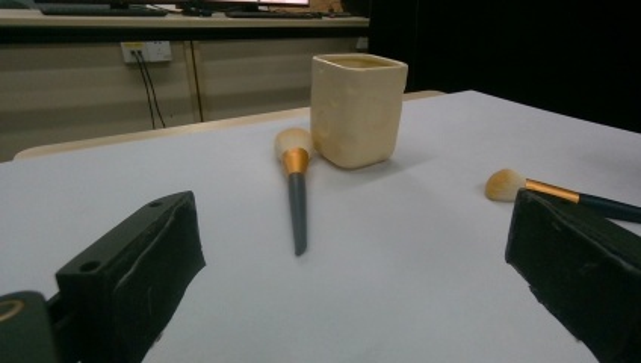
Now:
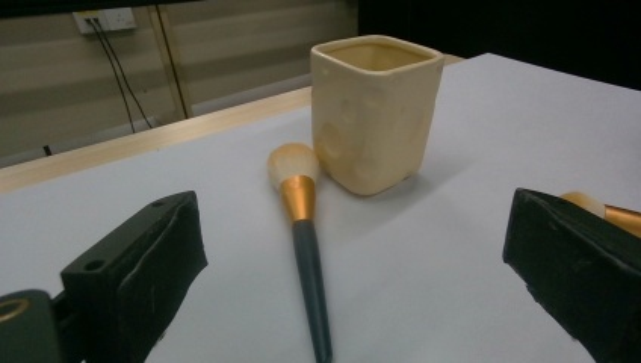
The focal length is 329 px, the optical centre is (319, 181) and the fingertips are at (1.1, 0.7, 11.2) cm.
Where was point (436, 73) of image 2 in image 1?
[401, 76]
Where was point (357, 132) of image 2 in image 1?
[341, 113]
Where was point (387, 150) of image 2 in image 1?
[363, 130]
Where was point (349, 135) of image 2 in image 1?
[336, 117]
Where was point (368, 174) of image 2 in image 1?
[349, 148]
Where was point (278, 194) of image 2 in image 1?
[280, 162]
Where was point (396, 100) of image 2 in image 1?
[370, 90]
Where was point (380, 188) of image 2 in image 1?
[358, 162]
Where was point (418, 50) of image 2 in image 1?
[390, 62]
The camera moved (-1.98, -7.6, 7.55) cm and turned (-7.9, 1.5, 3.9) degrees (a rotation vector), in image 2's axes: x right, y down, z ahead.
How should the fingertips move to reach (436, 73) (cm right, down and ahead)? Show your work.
Same point in image 1: (401, 76)
Lens distortion: small
Without the rotation = (401, 76) rotated by (7.9, -1.5, -3.9) degrees = (387, 19)
Shift in y = 19 - 73 = -54 px
Pixels from centre = 19 - 181 = -162 px
Depth = (focal length * move down - pixels from centre * move ahead) / shift = (329 * (-7.6) - (-162) * 7.55) / (-54) = (-2500.4 - (-1223.1)) / (-54) = -1277.3 / (-54) = 23.7 cm
Right of the camera = (x - centre x) * depth / focal length = (436 - 319) * 23.7 / 329 = 8.4 cm
Down from the camera = (y - centre y) * depth / focal length = (73 - 181) * 23.7 / 329 = -7.8 cm
From the fingertips = (right, down, depth) - fingertips = (8.4, -7.8, 23.7) - (1.1, 0.7, 11.2) = (7.3, -8.5, 12.5) cm
Would the fingertips close on that exact spot? no
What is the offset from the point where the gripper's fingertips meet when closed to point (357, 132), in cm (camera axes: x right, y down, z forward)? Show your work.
Same point in image 1: (341, 113)
Lens distortion: small
Without the rotation = (341, 113) rotated by (7.9, -1.5, -3.9) degrees = (327, 63)
Shift in y = 63 - 132 = -69 px
Pixels from centre = 63 - 181 = -118 px
Depth = (focal length * move down - pixels from centre * move ahead) / shift = (329 * (-7.6) - (-118) * 7.55) / (-69) = (-2500.4 - (-890.9)) / (-69) = -1609.5 / (-69) = 23.3 cm
Right of the camera = (x - centre x) * depth / focal length = (357 - 319) * 23.3 / 329 = 2.7 cm
Down from the camera = (y - centre y) * depth / focal length = (132 - 181) * 23.3 / 329 = -3.5 cm
From the fingertips = (right, down, depth) - fingertips = (2.7, -3.5, 23.3) - (1.1, 0.7, 11.2) = (1.6, -4.2, 12.1) cm
Would the fingertips close on that exact spot? no
